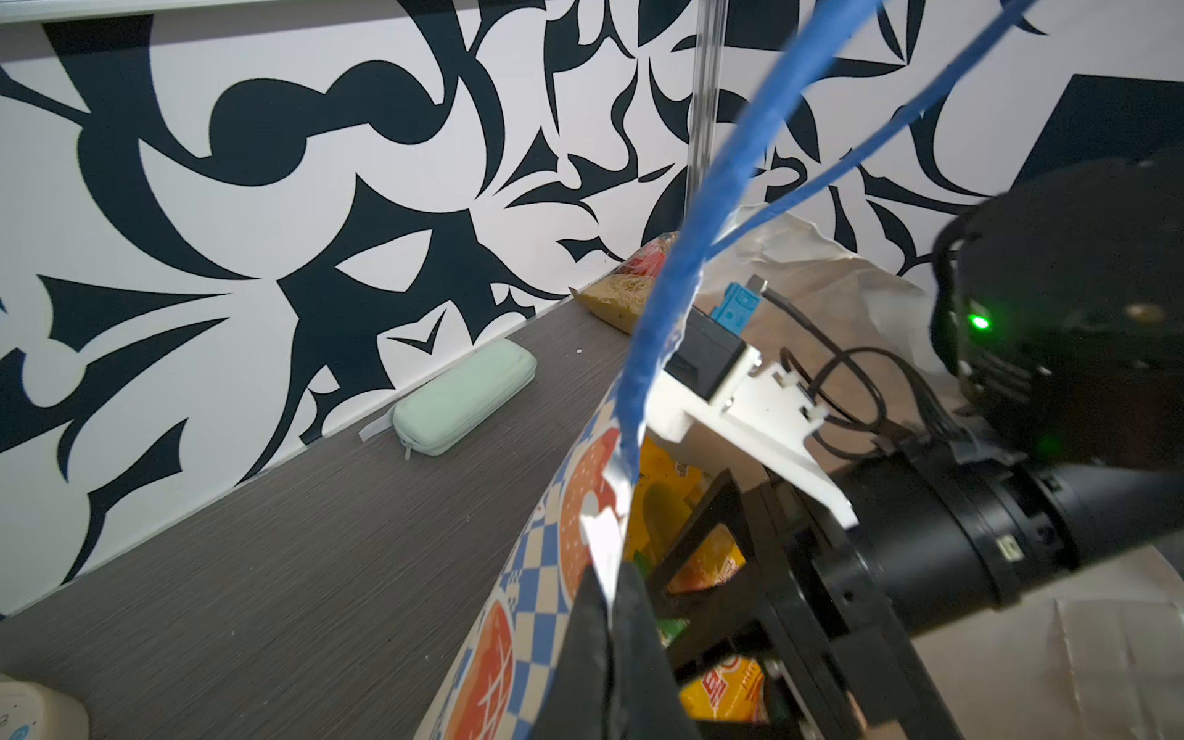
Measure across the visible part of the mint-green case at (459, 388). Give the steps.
Actual size ≈ 7.6 cm
Edge pixels: (447, 370), (481, 421)
Apparent size = √((481 - 447)² + (421 - 370)²) = 61 px
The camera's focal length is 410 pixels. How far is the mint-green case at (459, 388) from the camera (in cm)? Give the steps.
Distance = focal length · actual size / apparent size = 410 · 7.6 / 61 = 51.1 cm
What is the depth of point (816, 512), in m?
0.13
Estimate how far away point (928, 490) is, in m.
0.14
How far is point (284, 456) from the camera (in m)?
0.51
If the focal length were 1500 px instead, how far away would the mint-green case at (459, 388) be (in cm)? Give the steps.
Distance = focal length · actual size / apparent size = 1500 · 7.6 / 61 = 186.9 cm
